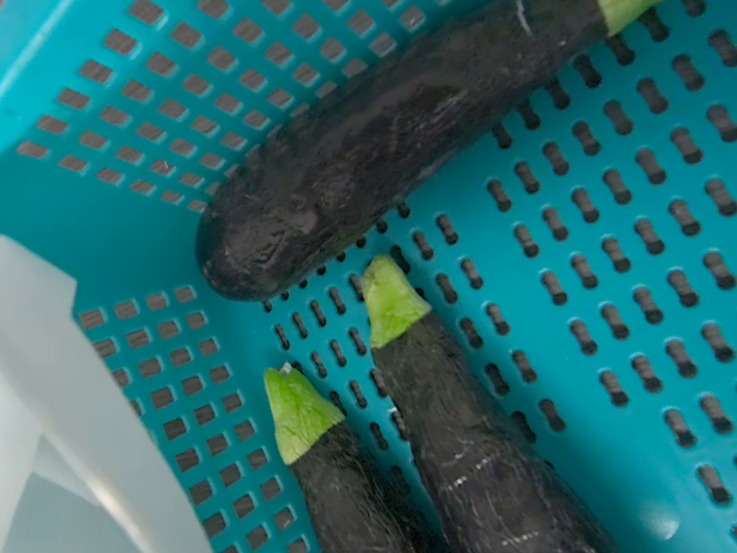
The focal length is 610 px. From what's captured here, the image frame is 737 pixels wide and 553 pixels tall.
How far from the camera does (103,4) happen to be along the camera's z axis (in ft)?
0.436

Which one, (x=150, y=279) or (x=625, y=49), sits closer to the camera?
(x=625, y=49)

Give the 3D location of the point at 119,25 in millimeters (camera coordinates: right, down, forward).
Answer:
(-62, -57, 140)

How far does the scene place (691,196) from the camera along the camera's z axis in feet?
0.591

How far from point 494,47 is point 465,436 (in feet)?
0.321

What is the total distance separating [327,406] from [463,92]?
10.7 centimetres

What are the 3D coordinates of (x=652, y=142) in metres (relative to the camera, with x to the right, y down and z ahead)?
(0.074, -0.034, 0.183)

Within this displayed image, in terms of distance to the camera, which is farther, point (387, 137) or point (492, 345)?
point (492, 345)

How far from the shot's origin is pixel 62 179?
0.172 metres

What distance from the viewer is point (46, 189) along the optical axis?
0.171 m

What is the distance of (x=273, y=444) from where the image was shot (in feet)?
0.736

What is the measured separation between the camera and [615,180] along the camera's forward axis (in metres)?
0.188

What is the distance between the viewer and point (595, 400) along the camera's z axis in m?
0.191

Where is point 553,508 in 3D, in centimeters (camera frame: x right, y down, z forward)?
(4.5, 5.6, 16.8)

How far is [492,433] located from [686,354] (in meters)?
0.057

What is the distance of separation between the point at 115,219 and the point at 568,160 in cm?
14.4

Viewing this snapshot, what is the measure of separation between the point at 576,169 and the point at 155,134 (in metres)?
0.125

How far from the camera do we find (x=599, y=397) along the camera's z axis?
0.191 metres

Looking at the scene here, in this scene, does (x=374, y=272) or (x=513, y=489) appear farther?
(x=374, y=272)

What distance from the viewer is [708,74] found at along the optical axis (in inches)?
6.98

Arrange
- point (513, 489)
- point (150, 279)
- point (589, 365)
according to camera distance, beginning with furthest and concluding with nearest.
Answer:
1. point (150, 279)
2. point (589, 365)
3. point (513, 489)

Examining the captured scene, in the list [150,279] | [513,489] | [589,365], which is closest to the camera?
[513,489]

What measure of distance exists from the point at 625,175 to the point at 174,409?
0.503 feet
